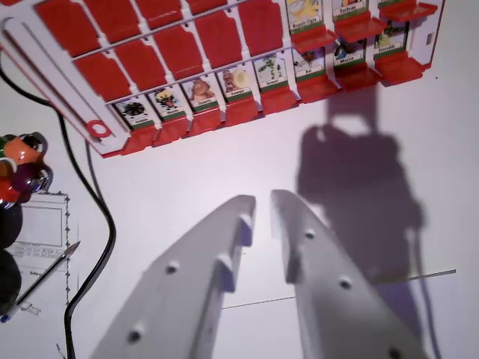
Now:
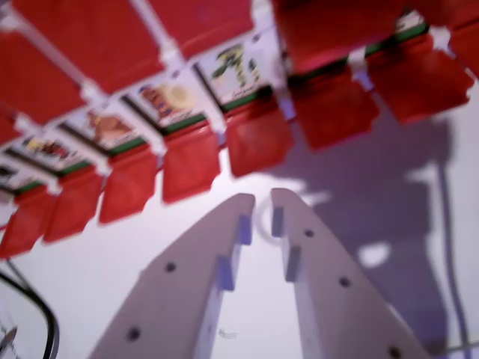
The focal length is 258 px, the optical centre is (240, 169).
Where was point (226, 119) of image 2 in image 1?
[261, 97]
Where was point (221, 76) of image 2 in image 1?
[262, 71]
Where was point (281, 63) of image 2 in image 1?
[293, 68]
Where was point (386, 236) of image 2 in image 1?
[348, 183]
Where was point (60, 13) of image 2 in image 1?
[210, 28]
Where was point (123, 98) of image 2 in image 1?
[215, 74]
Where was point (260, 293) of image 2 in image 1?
[265, 220]
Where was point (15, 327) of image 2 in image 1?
[78, 242]
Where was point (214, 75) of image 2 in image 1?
[259, 70]
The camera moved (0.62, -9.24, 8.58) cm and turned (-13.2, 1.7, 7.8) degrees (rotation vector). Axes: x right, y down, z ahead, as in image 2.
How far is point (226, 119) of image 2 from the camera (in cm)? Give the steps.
Match in image 1: (261, 97)
Lens distortion: small
Corrected for the turn = (261, 97) rotated by (13.2, -1.7, -7.8) degrees = (240, 26)
Shift in y = 26 - 119 = -93 px
Pixels from centre = 26 - 169 = -143 px
Depth = (focal length * move down - pixels from centre * move ahead) / shift = (258 * (-9.24) - (-143) * 8.58) / (-93) = (-2383.92 - (-1226.94)) / (-93) = -1156.98 / (-93) = 12.4 cm
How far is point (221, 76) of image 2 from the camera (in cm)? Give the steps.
Match in image 1: (262, 71)
Lens distortion: small
Corrected for the turn = (262, 71) rotated by (13.2, -1.7, -7.8) degrees = (237, -7)
Shift in y = -7 - 76 = -83 px
Pixels from centre = -7 - 169 = -176 px
Depth = (focal length * move down - pixels from centre * move ahead) / shift = (258 * (-9.24) - (-176) * 8.58) / (-83) = (-2383.92 - (-1510.08)) / (-83) = -873.84 / (-83) = 10.5 cm
